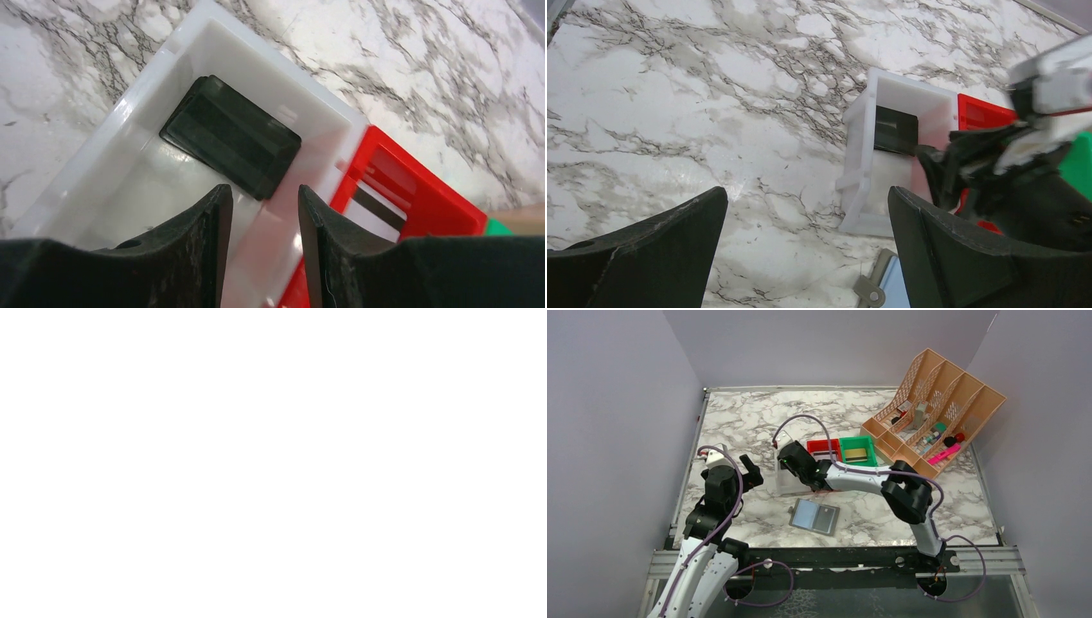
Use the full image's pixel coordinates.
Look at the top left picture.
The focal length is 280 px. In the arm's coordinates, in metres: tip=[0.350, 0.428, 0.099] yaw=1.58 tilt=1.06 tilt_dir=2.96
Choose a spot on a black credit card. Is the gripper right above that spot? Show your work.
Black credit card: pixel (232, 136)
Where the gripper would land: (241, 194)
Offset right in the picture ≈ -0.008 m
Offset up in the picture ≈ 0.043 m
Picture right, in the arm's axes = (cos(yaw), sin(yaw)) = (cos(1.58), sin(1.58)) = (-0.009, 1.000)
Picture up, in the arm's axes = (-sin(yaw), cos(yaw)) = (-1.000, -0.009)
Move = offset right × picture right + offset up × picture up = -0.008 × (-0.009, 1.000) + 0.043 × (-1.000, -0.009) = (-0.043, -0.008) m
Target = tip + move = (0.350, 0.428) + (-0.043, -0.008) = (0.307, 0.420) m
Length of the move = √((-0.043)² + (-0.008)²) = 0.044 m
Lined up (within 0.02 m)? 0.044 ≥ 0.02, so no
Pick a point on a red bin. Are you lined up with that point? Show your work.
Red bin: pixel (449, 212)
Where the gripper would land: (241, 194)
Offset right in the picture ≈ 0.141 m
Offset up in the picture ≈ -0.014 m
Picture right, in the arm's axes = (cos(yaw), sin(yaw)) = (cos(1.58), sin(1.58)) = (-0.009, 1.000)
Picture up, in the arm's axes = (-sin(yaw), cos(yaw)) = (-1.000, -0.009)
Move = offset right × picture right + offset up × picture up = 0.141 × (-0.009, 1.000) + (-0.014) × (-1.000, -0.009) = (0.013, 0.141) m
Target = tip + move = (0.350, 0.428) + (0.013, 0.141) = (0.363, 0.569) m
Length of the move = √(0.013² + 0.141²) = 0.142 m
Lined up (within 0.02 m)? 0.142 ≥ 0.02, so no
